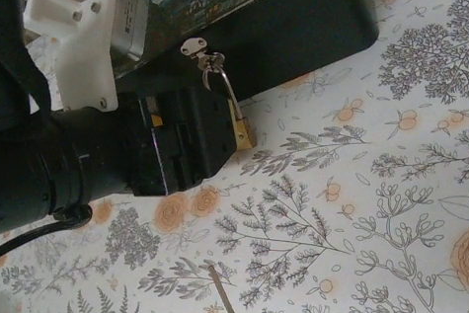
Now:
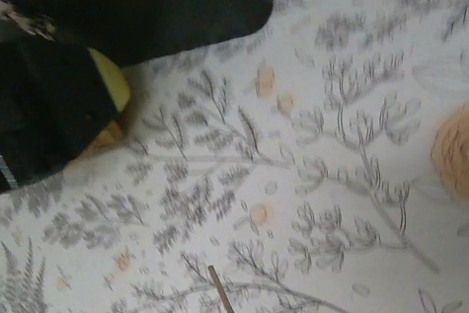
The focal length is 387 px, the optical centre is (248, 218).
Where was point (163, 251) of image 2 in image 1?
[248, 306]
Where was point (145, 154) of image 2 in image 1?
[234, 231]
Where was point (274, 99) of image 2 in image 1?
[340, 205]
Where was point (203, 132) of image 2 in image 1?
[284, 222]
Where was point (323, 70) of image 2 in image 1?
[376, 190]
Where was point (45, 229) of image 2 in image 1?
[141, 280]
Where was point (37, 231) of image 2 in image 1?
[132, 280]
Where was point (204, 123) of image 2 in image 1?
[284, 215]
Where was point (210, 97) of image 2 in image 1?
[290, 196]
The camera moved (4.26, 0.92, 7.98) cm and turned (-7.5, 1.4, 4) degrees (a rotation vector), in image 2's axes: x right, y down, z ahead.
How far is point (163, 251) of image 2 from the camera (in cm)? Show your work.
Same point in image 1: (248, 306)
Lens distortion: small
With the camera's turn undone = (248, 306) rotated by (7.5, -1.4, -4) degrees = (243, 254)
Parallax in x = 243 - 163 = 80 px
Pixels from centre = 243 - 248 = -5 px
Depth = (focal length × move right - pixels from centre × move ahead) / parallax = (387 × 4.26 - (-5) × 7.98) / 80 = (1648.62 - (-39.9)) / 80 = 1688.52 / 80 = 21.1 cm
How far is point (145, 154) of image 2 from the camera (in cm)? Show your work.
Same point in image 1: (234, 231)
Lens distortion: small
With the camera's turn undone = (234, 231) rotated by (7.5, -1.4, -4) degrees = (224, 182)
Parallax in x = 224 - 145 = 79 px
Pixels from centre = 224 - 248 = -24 px
Depth = (focal length × move right - pixels from centre × move ahead) / parallax = (387 × 4.26 - (-24) × 7.98) / 79 = (1648.62 - (-191.52)) / 79 = 1840.14 / 79 = 23.3 cm
